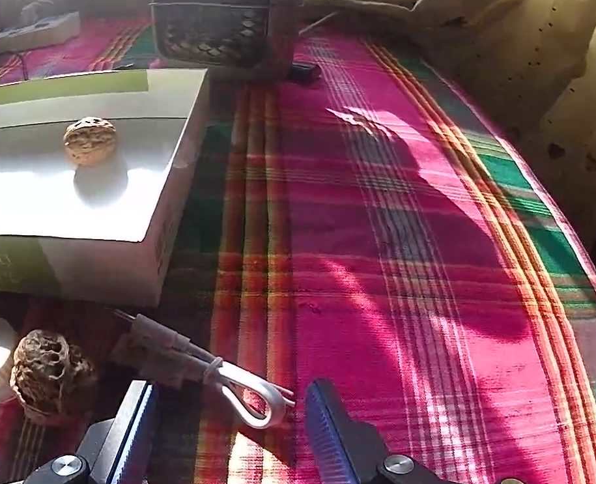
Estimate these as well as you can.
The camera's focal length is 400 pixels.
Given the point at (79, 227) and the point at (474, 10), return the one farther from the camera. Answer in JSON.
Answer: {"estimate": "point at (474, 10)"}
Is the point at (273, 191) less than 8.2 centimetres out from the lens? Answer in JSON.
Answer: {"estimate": false}
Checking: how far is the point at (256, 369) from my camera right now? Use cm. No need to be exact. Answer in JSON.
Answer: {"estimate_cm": 13}
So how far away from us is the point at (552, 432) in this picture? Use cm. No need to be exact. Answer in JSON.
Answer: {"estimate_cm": 12}
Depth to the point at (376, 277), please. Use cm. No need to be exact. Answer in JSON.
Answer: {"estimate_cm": 17}
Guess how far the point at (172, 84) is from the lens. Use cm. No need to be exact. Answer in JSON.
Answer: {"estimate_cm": 22}
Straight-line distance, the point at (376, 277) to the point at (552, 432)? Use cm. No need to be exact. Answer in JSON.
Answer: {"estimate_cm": 10}
